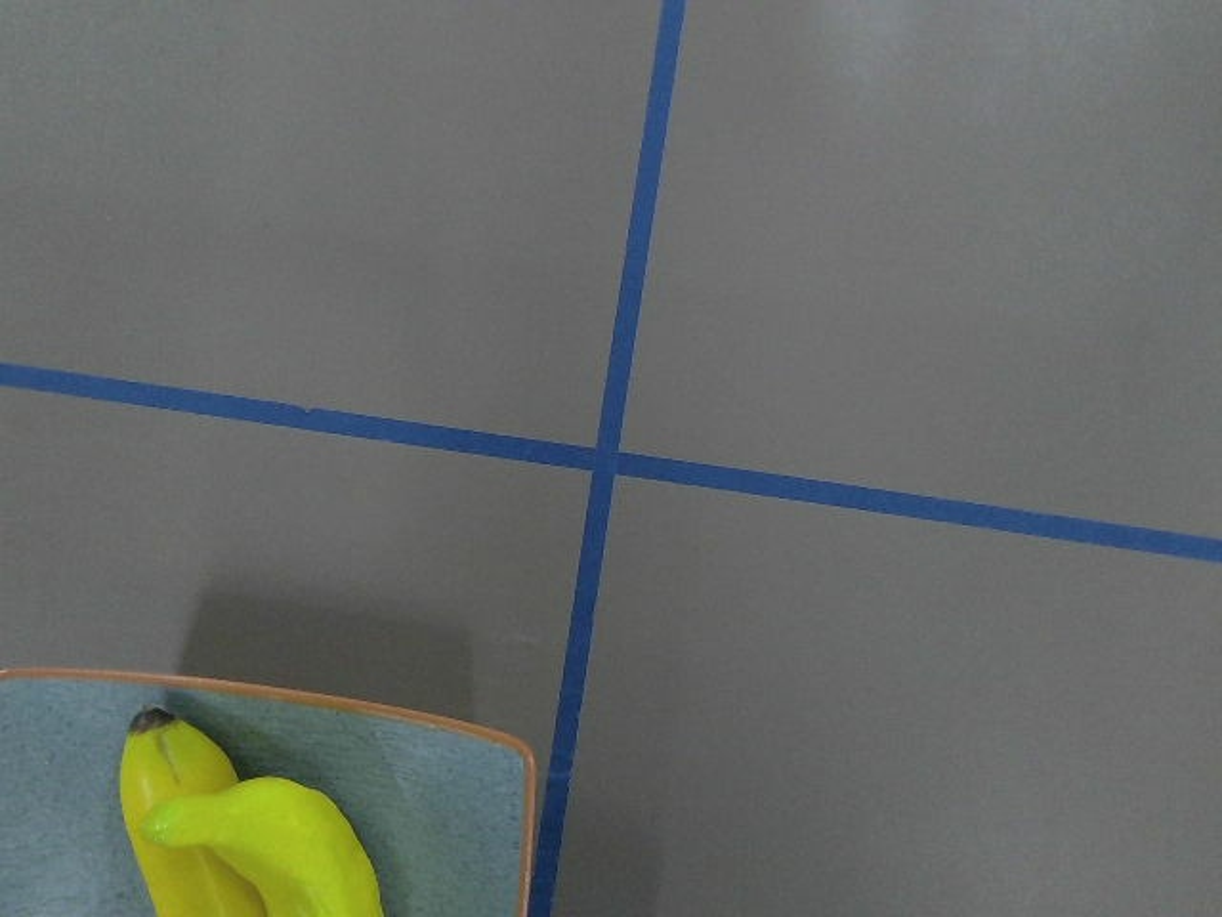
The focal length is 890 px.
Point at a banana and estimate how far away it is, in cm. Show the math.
Location: (277, 830)
Opposite edges: (163, 846), (359, 846)
Apparent span = 359 − 163 = 196 px
Real span ≈ 6.7 cm
Depth = focal length × real span / apparent span = 890 × 6.7 / 196 = 30.4 cm
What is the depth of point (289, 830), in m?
0.316
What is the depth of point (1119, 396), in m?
0.388
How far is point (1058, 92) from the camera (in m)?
0.392
